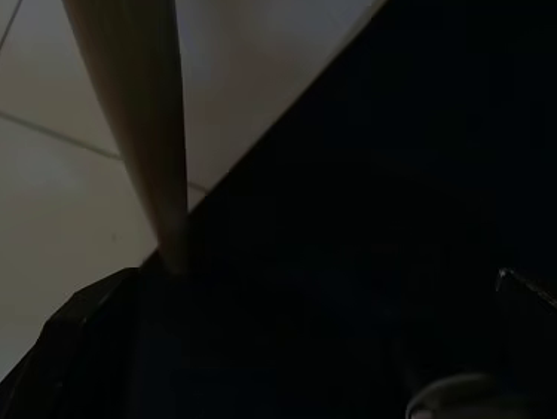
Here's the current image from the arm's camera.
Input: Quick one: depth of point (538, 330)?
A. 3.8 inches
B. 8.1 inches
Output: A. 3.8 inches
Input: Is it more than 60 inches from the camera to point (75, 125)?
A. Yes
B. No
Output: B. No
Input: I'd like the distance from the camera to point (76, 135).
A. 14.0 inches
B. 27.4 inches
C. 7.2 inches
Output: B. 27.4 inches
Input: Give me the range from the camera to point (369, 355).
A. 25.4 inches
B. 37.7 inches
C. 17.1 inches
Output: A. 25.4 inches
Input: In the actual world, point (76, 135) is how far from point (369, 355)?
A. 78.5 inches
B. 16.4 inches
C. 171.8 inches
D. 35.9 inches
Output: B. 16.4 inches
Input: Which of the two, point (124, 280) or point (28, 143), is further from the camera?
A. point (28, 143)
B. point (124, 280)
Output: A. point (28, 143)
